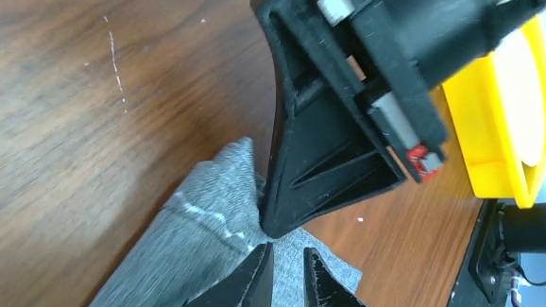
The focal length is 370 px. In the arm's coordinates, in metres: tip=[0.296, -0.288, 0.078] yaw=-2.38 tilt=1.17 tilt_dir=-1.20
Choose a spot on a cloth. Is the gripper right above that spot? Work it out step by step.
Cloth: pixel (206, 229)
Spot straight below the gripper: (210, 255)
Offset right in the picture ≈ -0.020 m
Offset up in the picture ≈ 0.011 m
Picture right, in the arm's axes = (cos(yaw), sin(yaw)) = (cos(-2.38), sin(-2.38)) = (-0.724, -0.690)
Picture up, in the arm's axes = (-sin(yaw), cos(yaw)) = (0.690, -0.724)
Move = offset right × picture right + offset up × picture up = -0.020 × (-0.724, -0.690) + 0.011 × (0.690, -0.724) = (0.022, 0.006) m
Target = tip + move = (0.296, -0.288) + (0.022, 0.006) = (0.318, -0.282) m
Length of the move = √(0.022² + 0.006²) = 0.023 m
Lined up (within 0.02 m)? 0.023 ≥ 0.02, so no
